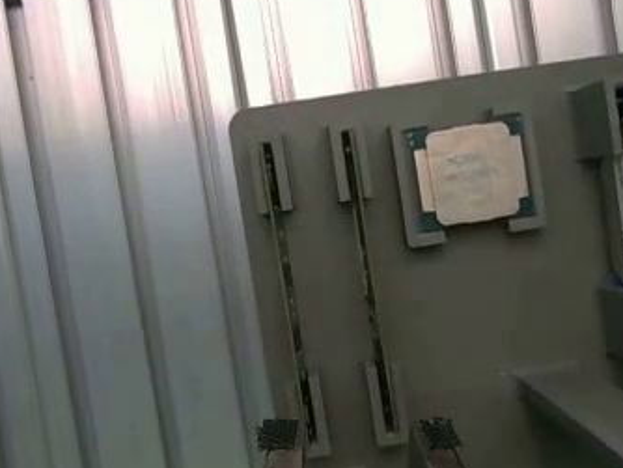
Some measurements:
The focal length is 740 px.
Question: Between the spot at pixel 202,8 and the square processor @ 474,172, what's the distance? Tell me briefly.
Answer: Just about 149 millimetres.

Question: Report the point-to-point distance between the spot at pixel 243,112 and the spot at pixel 364,40. Tell me briefly.
Answer: ~68 millimetres

Question: The square processor @ 474,172: less than 800 millimetres from camera?
Answer: Yes.

Question: Taking depth into account, what's the distance between the spot at pixel 498,215 and the spot at pixel 411,97? Tell me briefly.
Answer: The distance is about 68 millimetres.

Question: How far does the spot at pixel 502,211 lie from the point of view of this shot? Tell me briefly.
Answer: 331 millimetres.

Question: Give me the range from the camera to the spot at pixel 392,56. Tell me briefly.
Answer: I'd say 348 millimetres.

